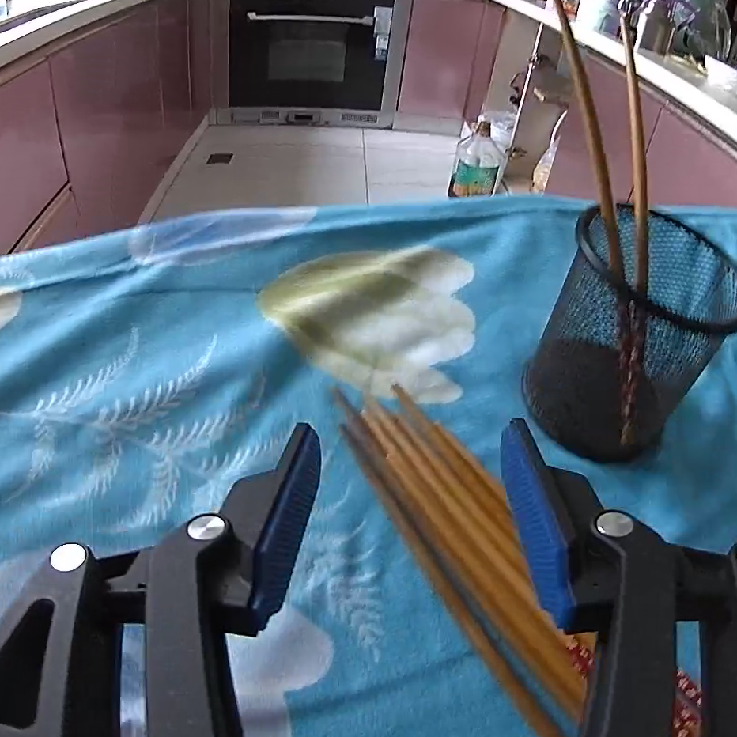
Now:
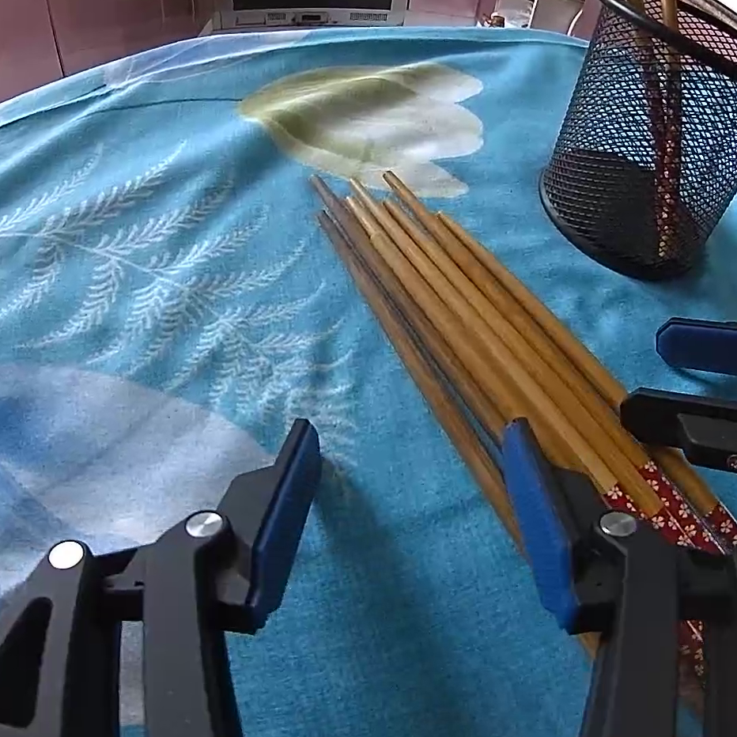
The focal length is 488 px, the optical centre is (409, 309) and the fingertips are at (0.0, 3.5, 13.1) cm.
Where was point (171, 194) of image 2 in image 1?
[211, 397]
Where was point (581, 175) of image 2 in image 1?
[559, 369]
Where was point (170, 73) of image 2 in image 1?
[191, 255]
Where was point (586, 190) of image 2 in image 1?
[562, 385]
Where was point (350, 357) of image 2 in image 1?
[373, 551]
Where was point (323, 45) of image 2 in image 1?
[331, 230]
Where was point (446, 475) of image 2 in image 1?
[448, 637]
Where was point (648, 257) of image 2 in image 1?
[612, 446]
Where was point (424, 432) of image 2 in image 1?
[431, 608]
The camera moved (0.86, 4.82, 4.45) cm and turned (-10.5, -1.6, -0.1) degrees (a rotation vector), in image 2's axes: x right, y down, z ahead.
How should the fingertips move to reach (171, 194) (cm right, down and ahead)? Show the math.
In image 1: (211, 397)
Lens distortion: too large to triangulate
Depth ≈ 17.6 cm
Right of the camera ≈ -9.6 cm
Down from the camera ≈ -4.6 cm
From the fingertips = (right, down, depth) - fingertips = (-9.6, -4.6, 17.6) - (0.0, 3.5, 13.1) = (-9.6, -8.1, 4.5) cm
Is that point where the fingertips would close? no
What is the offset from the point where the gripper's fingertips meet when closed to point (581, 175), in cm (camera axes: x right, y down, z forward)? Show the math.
In image 1: (559, 369)
Lens distortion: too large to triangulate
Depth ≈ 17.8 cm
Right of the camera ≈ 6.8 cm
Down from the camera ≈ -5.3 cm
From the fingertips = (right, down, depth) - fingertips = (6.8, -5.3, 17.8) - (0.0, 3.5, 13.1) = (6.8, -8.8, 4.7) cm
Is that point where the fingertips would close? no
